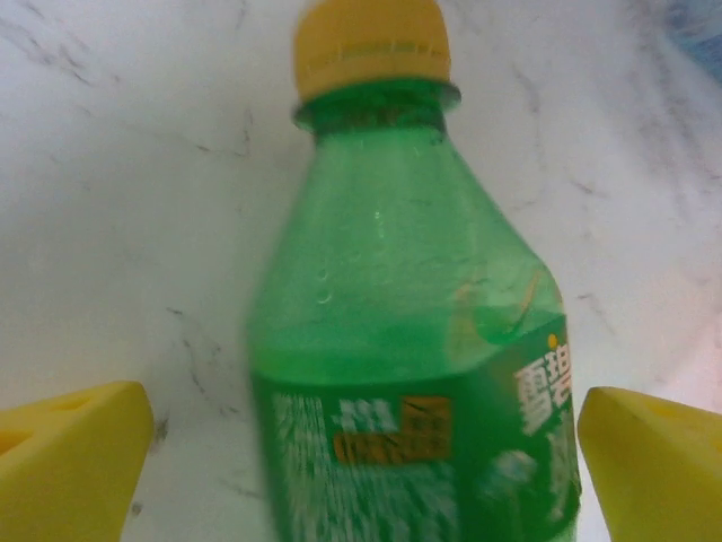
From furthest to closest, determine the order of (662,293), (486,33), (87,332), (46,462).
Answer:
(662,293) → (486,33) → (87,332) → (46,462)

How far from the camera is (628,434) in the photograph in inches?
3.06

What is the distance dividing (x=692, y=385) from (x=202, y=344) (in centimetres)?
20.6

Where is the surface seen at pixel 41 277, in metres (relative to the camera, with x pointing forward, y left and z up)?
(0.087, 0.064, -0.002)

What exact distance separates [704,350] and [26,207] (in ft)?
0.823

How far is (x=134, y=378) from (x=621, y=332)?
0.549 ft

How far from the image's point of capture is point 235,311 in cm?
10.4

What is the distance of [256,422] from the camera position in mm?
106

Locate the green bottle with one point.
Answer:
(406, 373)

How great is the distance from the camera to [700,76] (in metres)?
0.193

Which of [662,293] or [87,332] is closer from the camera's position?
[87,332]

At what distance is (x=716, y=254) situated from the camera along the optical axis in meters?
0.200

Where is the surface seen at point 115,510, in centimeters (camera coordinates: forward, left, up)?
(8.5, 4.7, -4.7)

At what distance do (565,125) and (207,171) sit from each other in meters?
0.124

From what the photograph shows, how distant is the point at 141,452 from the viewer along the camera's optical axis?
93 millimetres

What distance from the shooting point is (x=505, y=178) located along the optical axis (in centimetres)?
14.3

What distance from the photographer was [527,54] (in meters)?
0.147

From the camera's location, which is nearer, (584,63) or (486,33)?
(486,33)
